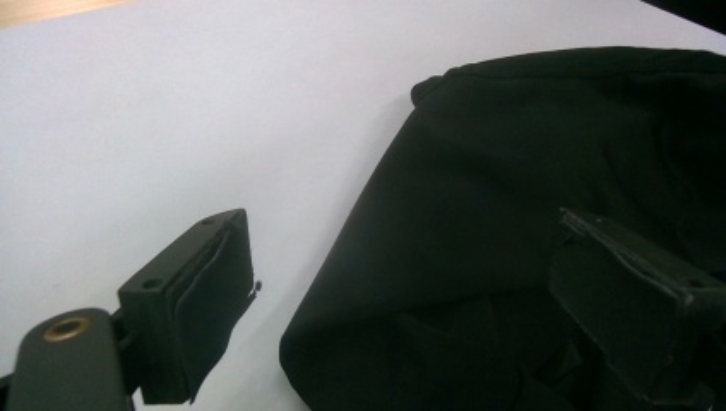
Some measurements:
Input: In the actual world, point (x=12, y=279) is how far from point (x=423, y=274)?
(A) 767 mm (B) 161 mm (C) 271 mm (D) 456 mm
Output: (B)
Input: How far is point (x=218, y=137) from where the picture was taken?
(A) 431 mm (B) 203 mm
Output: (B)
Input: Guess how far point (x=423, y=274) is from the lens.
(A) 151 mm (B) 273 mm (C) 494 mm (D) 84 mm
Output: (A)
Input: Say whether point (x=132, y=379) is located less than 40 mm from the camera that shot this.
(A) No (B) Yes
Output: (A)
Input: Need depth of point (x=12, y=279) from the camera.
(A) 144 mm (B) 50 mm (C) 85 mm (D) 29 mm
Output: (A)
